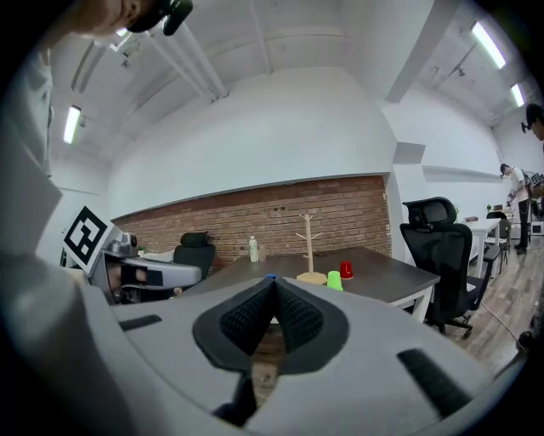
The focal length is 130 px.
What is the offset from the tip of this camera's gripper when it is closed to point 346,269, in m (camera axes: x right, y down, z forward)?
(0.379, 0.225, 0.456)

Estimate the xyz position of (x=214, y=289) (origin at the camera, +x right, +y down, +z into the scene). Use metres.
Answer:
(-0.302, 0.392, 0.580)

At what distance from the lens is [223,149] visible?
4.103ft

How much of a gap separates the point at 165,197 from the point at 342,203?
209.0cm

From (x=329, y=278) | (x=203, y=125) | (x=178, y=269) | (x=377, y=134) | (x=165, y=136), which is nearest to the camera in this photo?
(x=178, y=269)

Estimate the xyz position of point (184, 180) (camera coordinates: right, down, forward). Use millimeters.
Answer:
(-1044, -407, 1328)

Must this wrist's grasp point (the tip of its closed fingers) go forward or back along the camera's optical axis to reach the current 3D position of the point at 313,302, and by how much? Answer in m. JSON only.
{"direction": "back", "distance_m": 0.047}

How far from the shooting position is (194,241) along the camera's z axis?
121.2 cm

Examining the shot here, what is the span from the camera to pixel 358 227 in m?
1.087

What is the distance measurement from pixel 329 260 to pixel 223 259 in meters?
1.074

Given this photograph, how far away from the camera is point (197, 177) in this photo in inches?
50.79

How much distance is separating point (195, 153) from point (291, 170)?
1.175 metres

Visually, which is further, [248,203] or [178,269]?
[248,203]

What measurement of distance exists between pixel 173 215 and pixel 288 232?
5.046 ft

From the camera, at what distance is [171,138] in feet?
4.785

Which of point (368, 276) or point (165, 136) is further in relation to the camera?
point (165, 136)

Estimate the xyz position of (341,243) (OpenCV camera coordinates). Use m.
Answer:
(0.651, 0.273, 1.109)

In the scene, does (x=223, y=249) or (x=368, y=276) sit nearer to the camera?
(x=368, y=276)

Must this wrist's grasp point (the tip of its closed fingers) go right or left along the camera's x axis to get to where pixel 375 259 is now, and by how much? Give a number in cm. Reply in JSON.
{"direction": "right", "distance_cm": 70.0}

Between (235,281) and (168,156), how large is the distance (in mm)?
1901

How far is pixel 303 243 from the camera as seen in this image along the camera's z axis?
1176mm

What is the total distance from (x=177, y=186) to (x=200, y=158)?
17.96 inches

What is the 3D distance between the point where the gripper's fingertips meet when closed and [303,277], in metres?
0.623

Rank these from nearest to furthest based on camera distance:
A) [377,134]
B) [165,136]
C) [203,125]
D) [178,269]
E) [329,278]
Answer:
[178,269]
[329,278]
[377,134]
[203,125]
[165,136]

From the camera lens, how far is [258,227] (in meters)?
1.266

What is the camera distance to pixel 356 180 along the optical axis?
1.116m

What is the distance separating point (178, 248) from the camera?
3.976 feet
